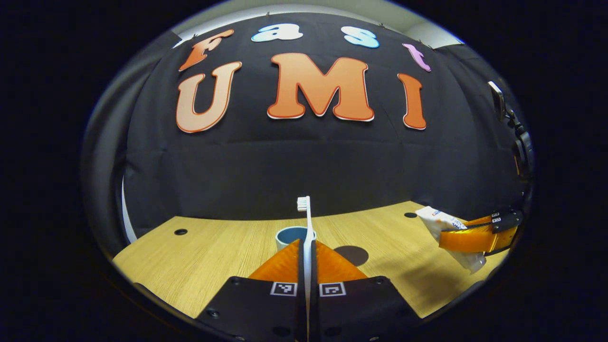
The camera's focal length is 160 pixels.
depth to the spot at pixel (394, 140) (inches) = 20.9
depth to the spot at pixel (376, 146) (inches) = 20.7
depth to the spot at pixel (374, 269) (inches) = 9.6
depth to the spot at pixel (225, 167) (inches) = 18.7
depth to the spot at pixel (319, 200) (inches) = 21.7
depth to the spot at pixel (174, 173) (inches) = 17.6
